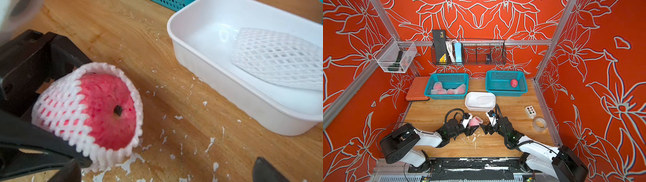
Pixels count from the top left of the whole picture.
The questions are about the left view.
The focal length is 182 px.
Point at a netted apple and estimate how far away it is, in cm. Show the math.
Pixel: (107, 111)
Edge pixels: (56, 80), (137, 145)
Apparent size = sqrt((137 - 56)**2 + (145 - 80)**2) = 104 px
Actual size ~ 7.9 cm
Depth = focal length * actual size / apparent size = 182 * 7.9 / 104 = 13.8 cm
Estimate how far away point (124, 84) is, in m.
0.158
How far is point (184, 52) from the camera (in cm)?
28.1
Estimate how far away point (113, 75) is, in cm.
15.6
